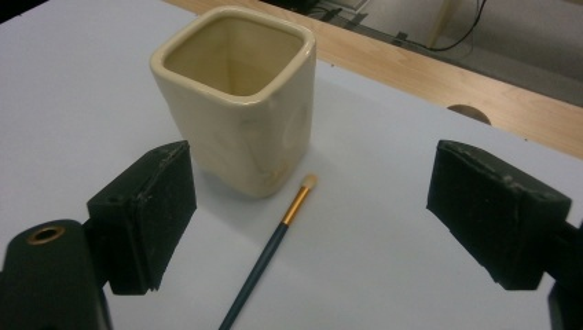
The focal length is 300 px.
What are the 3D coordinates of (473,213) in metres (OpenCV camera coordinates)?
(0.051, 0.014, 0.082)

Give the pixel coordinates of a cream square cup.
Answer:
(237, 96)

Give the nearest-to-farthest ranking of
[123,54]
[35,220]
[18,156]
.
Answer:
[35,220], [18,156], [123,54]

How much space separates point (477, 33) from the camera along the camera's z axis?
1.56 m

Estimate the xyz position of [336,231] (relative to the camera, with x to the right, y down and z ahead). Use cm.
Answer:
(3.4, 5.1, 22.7)

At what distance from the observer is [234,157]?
0.19m

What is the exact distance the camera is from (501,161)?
8.2 cm

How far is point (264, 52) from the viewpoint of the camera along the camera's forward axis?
0.22 meters

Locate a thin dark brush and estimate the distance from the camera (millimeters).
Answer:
(270, 252), 215 millimeters

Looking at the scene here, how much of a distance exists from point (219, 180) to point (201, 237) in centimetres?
5.0

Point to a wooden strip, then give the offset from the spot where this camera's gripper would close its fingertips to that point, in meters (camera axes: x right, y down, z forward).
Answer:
[440, 76], offset (0.170, -0.112, 0.242)

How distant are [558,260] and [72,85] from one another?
40.5 centimetres

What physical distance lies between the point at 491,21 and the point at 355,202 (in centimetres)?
191.9

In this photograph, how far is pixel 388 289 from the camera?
203 mm

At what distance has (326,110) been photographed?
0.973ft

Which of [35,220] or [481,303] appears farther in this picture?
[35,220]

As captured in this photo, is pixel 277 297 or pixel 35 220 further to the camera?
pixel 35 220

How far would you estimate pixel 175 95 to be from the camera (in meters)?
0.17

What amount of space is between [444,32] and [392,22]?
0.28m

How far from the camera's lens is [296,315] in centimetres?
19.5
